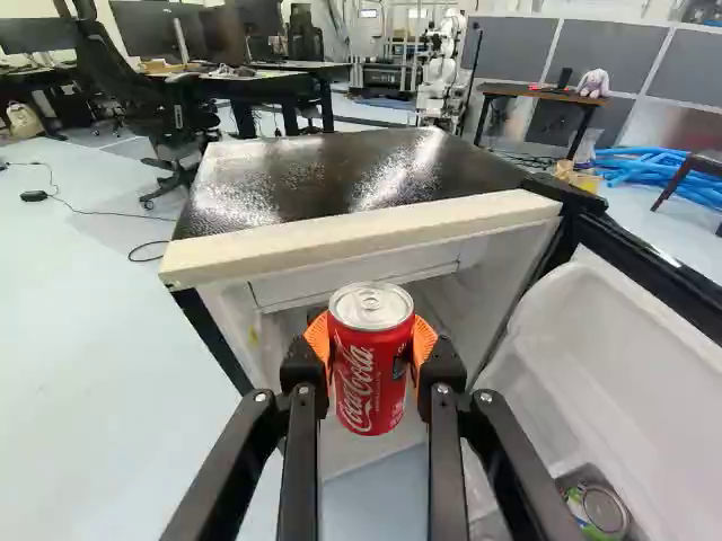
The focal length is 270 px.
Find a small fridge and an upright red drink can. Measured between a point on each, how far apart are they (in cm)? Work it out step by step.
Small fridge: pixel (372, 240), depth: about 27.2 cm
Upright red drink can: pixel (370, 377), depth: about 18.1 cm
Offset in the image plane: about 10.5 cm
Depth offset = 27.2 - 18.1 = 9.1 cm
Total distance = sqrt(offset in the image plane^2 + depth offset^2) = sqrt(10.5^2 + 9.1^2) = 13.9 cm
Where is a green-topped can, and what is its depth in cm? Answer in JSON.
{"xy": [600, 510], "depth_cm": 31.1}
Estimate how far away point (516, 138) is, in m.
2.957
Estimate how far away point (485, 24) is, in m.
2.563
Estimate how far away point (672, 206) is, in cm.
215.8
